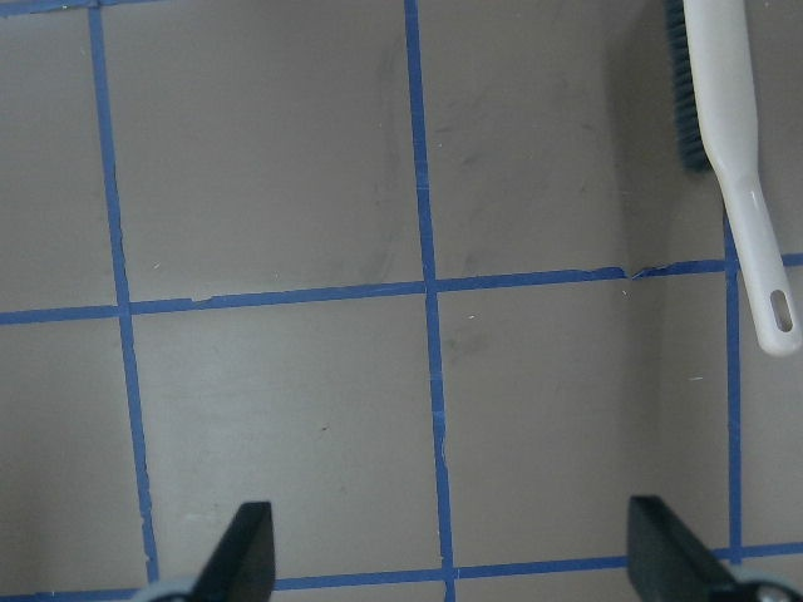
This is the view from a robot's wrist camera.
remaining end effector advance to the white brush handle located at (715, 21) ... 25.1 centimetres.
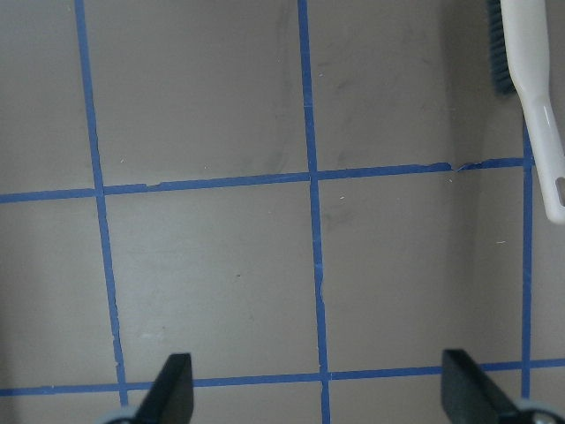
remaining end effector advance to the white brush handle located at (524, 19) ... 24.2 centimetres.
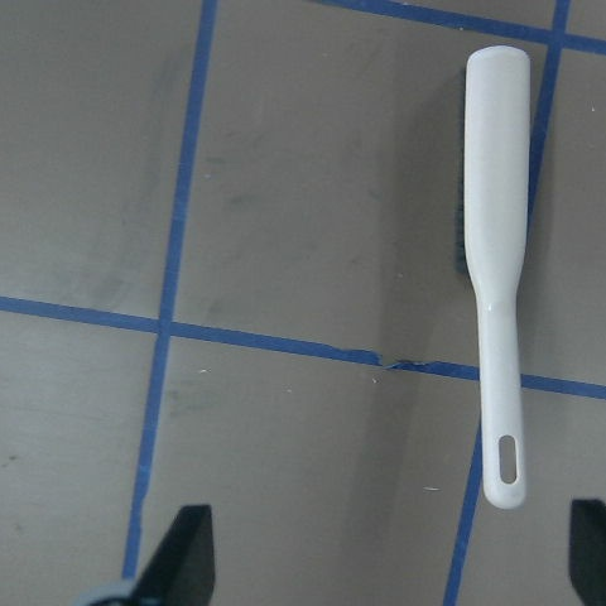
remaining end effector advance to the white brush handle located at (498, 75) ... 20.5 centimetres.
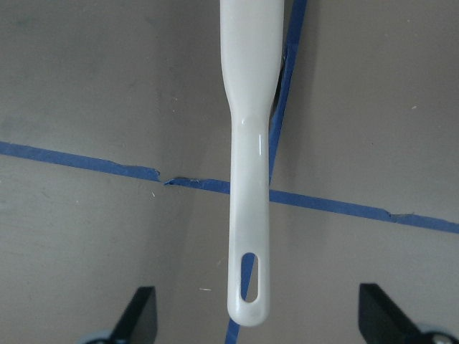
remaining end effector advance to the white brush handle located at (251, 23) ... 4.8 centimetres.
